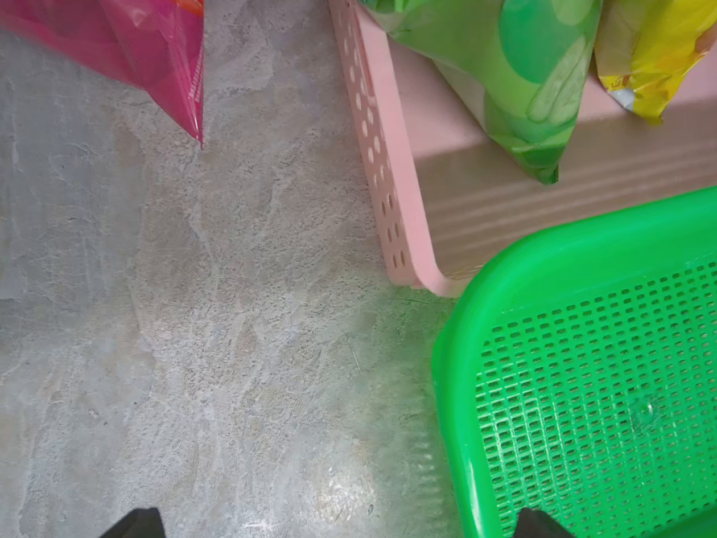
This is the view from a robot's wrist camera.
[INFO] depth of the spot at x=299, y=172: 238 mm
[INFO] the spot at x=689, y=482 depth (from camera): 279 mm
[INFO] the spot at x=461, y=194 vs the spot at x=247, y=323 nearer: The spot at x=247, y=323
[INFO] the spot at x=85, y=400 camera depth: 200 mm
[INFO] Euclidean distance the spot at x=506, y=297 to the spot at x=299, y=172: 142 mm
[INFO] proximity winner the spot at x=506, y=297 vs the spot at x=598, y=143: The spot at x=506, y=297
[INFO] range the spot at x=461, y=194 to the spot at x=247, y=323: 159 mm
